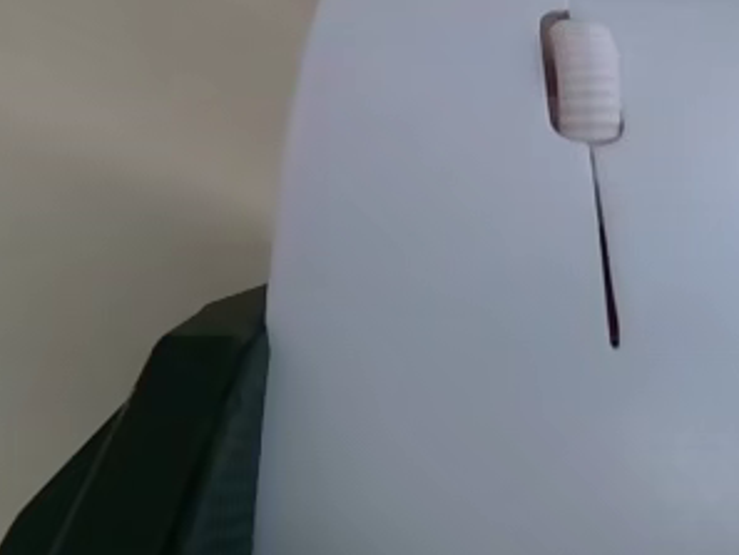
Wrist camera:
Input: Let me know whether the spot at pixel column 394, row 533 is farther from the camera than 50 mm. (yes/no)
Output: yes
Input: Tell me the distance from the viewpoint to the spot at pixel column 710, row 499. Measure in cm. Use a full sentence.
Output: The spot at pixel column 710, row 499 is at a depth of 7.3 cm.
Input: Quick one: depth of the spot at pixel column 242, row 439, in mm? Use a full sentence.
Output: The distance from the camera to the spot at pixel column 242, row 439 is 75 mm.
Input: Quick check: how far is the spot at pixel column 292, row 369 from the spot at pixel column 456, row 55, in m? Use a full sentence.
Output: The spot at pixel column 292, row 369 and the spot at pixel column 456, row 55 sit about 0.035 m from each other.
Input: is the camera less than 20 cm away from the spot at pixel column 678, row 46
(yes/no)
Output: yes
